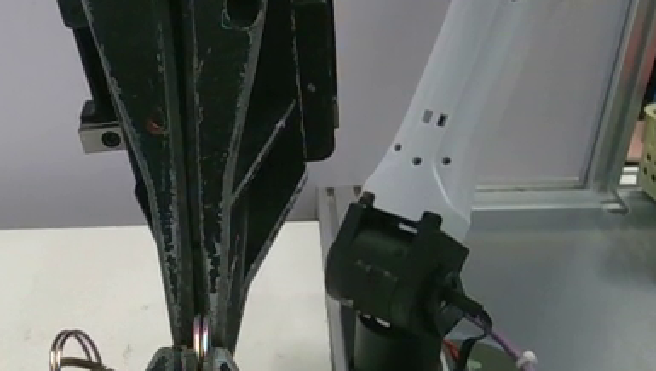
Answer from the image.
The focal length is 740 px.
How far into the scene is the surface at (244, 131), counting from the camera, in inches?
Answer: The camera is 7.7 in from the surface at (244, 131).
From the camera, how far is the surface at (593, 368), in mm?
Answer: About 589 mm.
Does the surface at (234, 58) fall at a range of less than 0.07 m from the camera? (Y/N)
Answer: N
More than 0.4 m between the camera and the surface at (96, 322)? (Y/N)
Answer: Y
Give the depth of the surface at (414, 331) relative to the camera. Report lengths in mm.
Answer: 490 mm or so.
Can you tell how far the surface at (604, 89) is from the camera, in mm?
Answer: 783 mm from the camera.
